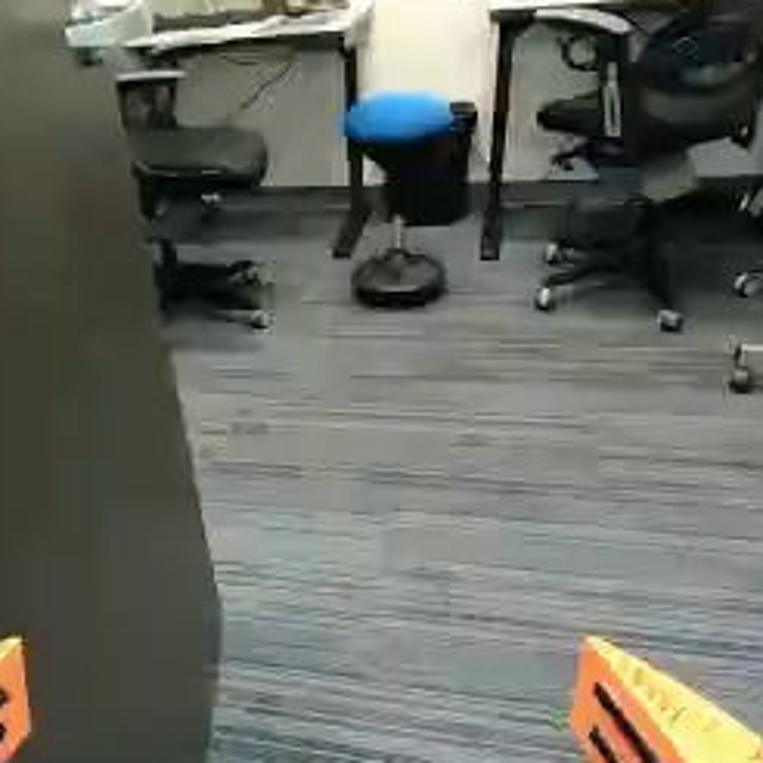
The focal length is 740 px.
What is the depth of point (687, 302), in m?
2.24
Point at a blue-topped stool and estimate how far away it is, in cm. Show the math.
Position in the image: (414, 134)
Edge pixels: (410, 94), (410, 305)
Span in the image = 305 - 94 = 211 px
Physical span ~ 59.5 cm
Depth = focal length * physical span / span in the image = 740 * 59.5 / 211 = 208.7 cm
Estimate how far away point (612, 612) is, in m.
1.33
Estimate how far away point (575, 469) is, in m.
1.66
